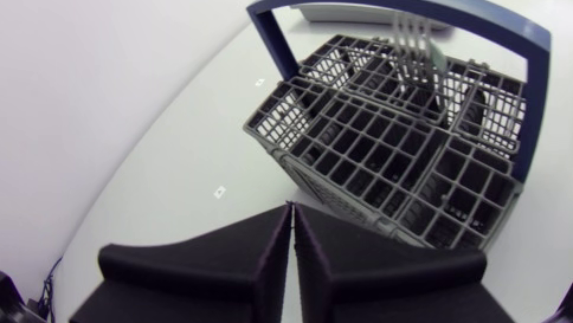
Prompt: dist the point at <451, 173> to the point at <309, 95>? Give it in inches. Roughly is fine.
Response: 5in

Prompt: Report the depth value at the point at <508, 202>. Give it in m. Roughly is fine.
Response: 0.11m

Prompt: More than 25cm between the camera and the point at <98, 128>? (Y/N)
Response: Y

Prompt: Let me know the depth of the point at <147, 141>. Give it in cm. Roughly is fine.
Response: 59cm

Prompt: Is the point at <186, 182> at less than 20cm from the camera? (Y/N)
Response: N

